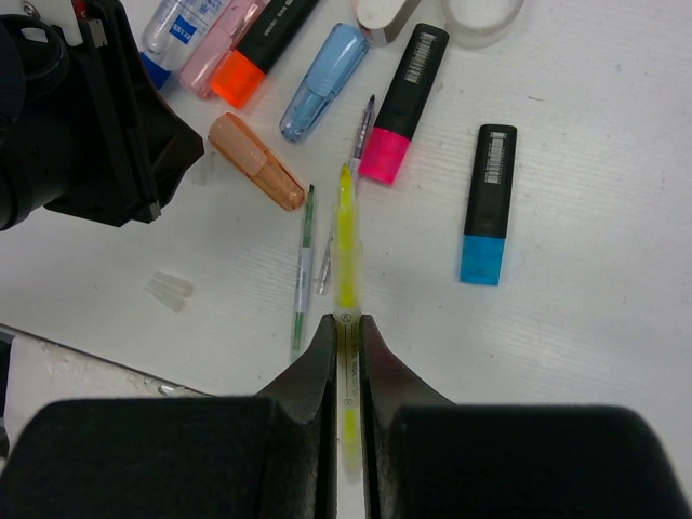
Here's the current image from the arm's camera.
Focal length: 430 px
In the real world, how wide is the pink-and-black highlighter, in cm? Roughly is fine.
3 cm.
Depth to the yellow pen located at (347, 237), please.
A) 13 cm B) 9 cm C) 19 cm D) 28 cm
A)
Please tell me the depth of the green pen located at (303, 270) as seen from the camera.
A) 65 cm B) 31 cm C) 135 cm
B)
